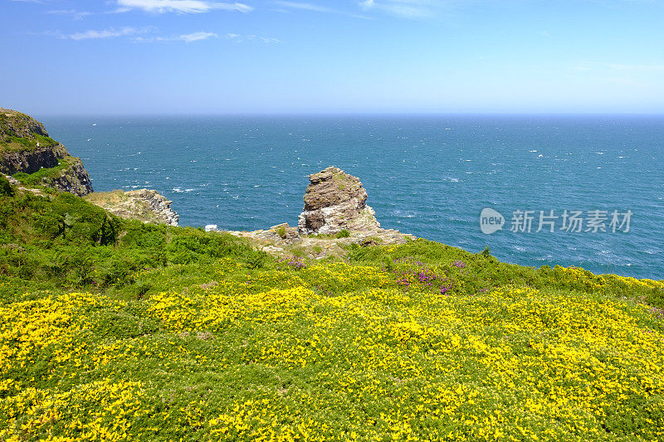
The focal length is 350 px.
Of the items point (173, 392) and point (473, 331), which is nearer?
point (173, 392)

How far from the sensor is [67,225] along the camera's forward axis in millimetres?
26406

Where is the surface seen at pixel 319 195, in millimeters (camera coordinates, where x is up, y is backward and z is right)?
(3728, -50375, -1864)

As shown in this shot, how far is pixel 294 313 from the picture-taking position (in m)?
18.3

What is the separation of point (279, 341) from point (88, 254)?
17426 millimetres

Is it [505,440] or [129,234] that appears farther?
[129,234]

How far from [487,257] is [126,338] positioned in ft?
83.9

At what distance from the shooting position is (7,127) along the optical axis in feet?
179

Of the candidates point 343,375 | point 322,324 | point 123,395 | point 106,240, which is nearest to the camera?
point 123,395

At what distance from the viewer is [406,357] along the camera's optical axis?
14.9 metres

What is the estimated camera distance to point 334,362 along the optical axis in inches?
572

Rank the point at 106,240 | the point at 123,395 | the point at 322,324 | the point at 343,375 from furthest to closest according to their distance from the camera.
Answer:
the point at 106,240, the point at 322,324, the point at 343,375, the point at 123,395

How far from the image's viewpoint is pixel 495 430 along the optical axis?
11.4 m

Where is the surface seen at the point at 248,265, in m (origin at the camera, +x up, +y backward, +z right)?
(-3.40, -26.41, -6.33)

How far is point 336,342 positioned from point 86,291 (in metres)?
15.3

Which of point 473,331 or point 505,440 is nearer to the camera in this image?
point 505,440

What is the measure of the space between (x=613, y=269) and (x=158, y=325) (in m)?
74.9

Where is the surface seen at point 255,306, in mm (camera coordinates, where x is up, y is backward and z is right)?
(-4598, -18703, -4130)

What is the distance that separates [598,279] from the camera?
25.1 metres

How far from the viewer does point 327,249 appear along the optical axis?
115 ft

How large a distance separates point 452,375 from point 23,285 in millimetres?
21912

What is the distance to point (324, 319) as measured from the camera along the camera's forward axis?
58.0 feet

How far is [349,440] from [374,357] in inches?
169
